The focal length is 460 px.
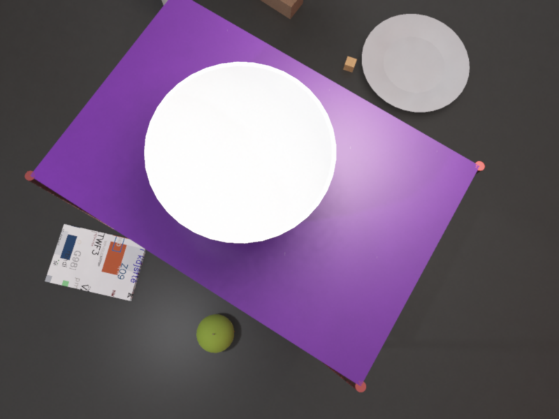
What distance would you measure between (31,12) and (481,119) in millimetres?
1032

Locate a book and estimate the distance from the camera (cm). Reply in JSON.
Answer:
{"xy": [96, 262], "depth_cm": 90.7}

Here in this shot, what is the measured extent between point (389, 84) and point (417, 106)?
0.080 meters

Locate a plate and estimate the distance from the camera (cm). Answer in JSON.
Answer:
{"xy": [415, 63], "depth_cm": 103.8}

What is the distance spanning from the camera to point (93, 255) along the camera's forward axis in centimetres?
91.0

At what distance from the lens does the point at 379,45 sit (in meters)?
1.038

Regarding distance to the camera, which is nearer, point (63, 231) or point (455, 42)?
point (63, 231)

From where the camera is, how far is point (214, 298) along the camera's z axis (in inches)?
35.89

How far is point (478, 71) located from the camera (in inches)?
41.11

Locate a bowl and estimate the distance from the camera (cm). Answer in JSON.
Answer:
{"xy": [240, 152], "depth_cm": 41.4}

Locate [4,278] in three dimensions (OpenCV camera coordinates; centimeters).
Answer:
(-54.0, 13.5, 90.5)

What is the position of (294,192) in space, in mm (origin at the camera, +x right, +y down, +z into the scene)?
(13, -15, 397)

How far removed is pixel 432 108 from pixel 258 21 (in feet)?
1.436

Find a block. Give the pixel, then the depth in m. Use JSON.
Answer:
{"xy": [349, 64], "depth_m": 1.012}

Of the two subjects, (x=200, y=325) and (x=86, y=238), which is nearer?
(x=200, y=325)

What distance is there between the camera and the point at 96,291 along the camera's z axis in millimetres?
895

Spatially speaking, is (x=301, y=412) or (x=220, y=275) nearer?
(x=220, y=275)

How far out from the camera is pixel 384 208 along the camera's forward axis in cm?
41.1

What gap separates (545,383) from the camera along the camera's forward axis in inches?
35.41

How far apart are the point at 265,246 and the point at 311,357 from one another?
1.840ft

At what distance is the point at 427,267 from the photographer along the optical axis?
0.941m
